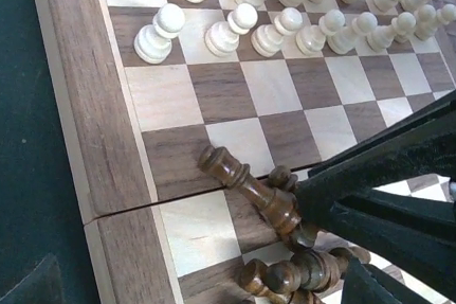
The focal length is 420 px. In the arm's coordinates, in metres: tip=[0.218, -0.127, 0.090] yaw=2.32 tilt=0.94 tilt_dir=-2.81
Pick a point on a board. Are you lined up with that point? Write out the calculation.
Board: at (170, 236)
Spot straight below the gripper: (120, 291)
Gap right in the picture: about 0.019 m
Gap up in the picture: about 0.021 m
Picture right, in the arm's axes = (cos(yaw), sin(yaw)) = (cos(2.32), sin(2.32)) = (-0.681, 0.732)
Picture up, in the arm's axes = (-sin(yaw), cos(yaw)) = (-0.732, -0.681)
Move = gap right * picture right + gap up * picture up = 0.019 * (-0.681, 0.732) + 0.021 * (-0.732, -0.681) = (-0.028, 0.000) m
Target = tip + move = (0.218, -0.127) + (-0.028, 0.000) = (0.190, -0.127) m
Distance to move = sqrt((-0.028)^2 + 0.000^2) = 0.028 m
Lined up (within 0.02 m)? 0.028 >= 0.02, so no
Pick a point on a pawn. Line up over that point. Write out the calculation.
Pawn: at (222, 37)
Spot straight below the gripper: (120, 291)
Gap right in the picture: about 0.036 m
Gap up in the picture: about 0.111 m
Picture right, in the arm's axes = (cos(yaw), sin(yaw)) = (cos(2.32), sin(2.32)) = (-0.681, 0.732)
Picture up, in the arm's axes = (-sin(yaw), cos(yaw)) = (-0.732, -0.681)
Move = gap right * picture right + gap up * picture up = 0.036 * (-0.681, 0.732) + 0.111 * (-0.732, -0.681) = (-0.106, -0.049) m
Target = tip + move = (0.218, -0.127) + (-0.106, -0.049) = (0.112, -0.176) m
Distance to move = sqrt((-0.106)^2 + (-0.049)^2) = 0.117 m
Lined up to begin with (within 0.02 m)? 0.117 >= 0.02, so no
